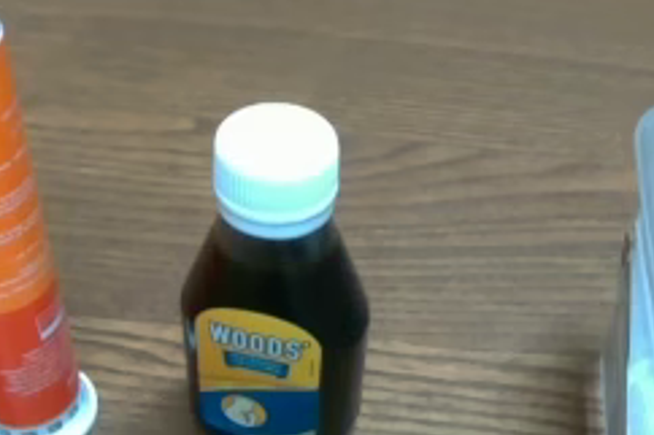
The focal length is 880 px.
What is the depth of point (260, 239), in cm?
21.1
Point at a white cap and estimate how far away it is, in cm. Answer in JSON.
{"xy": [274, 176], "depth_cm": 20.1}
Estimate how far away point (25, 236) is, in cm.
21.0
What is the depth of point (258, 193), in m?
0.203
